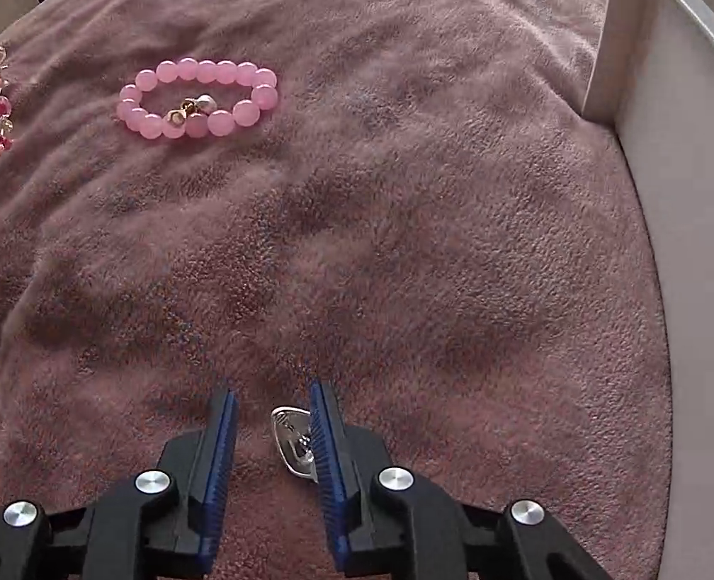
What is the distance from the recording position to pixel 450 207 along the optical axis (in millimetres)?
153

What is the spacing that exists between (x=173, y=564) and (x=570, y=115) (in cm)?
22.1

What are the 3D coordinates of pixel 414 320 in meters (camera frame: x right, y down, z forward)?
(0.018, 0.010, 0.138)

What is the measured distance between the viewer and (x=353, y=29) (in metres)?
0.195

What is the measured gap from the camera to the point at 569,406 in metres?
0.125

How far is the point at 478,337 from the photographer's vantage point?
0.135 m

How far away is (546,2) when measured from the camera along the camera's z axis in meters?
0.216

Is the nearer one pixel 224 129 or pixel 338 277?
pixel 338 277

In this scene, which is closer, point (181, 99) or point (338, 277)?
point (338, 277)

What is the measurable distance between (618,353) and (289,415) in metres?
0.114

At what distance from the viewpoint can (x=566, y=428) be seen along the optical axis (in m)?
0.122

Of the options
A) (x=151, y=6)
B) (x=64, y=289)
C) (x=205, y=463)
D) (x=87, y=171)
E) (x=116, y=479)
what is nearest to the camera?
(x=205, y=463)

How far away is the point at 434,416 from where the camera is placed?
0.412 ft

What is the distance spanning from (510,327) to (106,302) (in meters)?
0.141

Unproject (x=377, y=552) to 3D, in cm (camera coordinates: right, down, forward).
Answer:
(0.5, 4.4, 6.4)

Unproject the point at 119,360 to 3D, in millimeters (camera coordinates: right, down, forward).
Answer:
(-81, 25, 132)

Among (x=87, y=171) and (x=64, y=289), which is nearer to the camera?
(x=64, y=289)

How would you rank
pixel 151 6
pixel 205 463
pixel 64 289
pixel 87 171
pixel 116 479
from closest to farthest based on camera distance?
pixel 205 463 < pixel 116 479 < pixel 64 289 < pixel 87 171 < pixel 151 6

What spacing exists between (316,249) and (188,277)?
0.046 m

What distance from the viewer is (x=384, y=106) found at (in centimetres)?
17.4

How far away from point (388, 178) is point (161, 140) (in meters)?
0.103

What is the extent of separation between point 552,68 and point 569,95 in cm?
1.8

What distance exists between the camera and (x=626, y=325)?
13.6 centimetres
